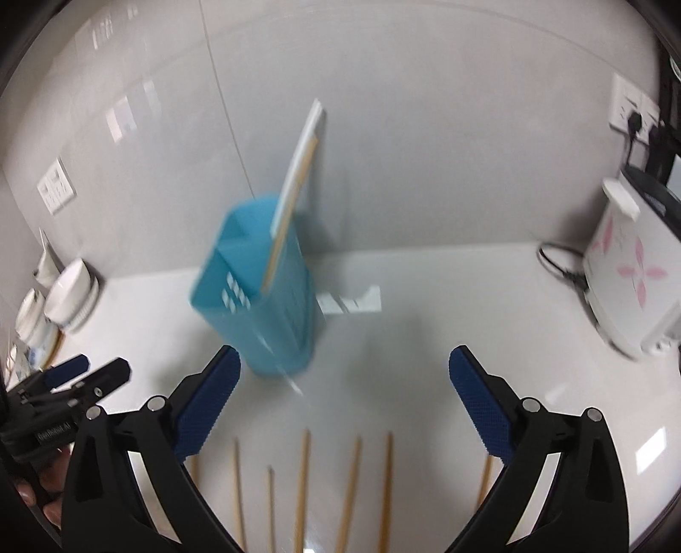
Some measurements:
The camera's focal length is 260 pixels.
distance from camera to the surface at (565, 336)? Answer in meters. 0.249 meters
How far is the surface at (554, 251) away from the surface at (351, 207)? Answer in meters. 0.352 meters
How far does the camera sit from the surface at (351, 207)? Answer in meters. 0.330 meters
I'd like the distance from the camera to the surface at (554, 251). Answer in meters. 0.344 meters
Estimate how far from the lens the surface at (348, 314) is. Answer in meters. 0.324 meters
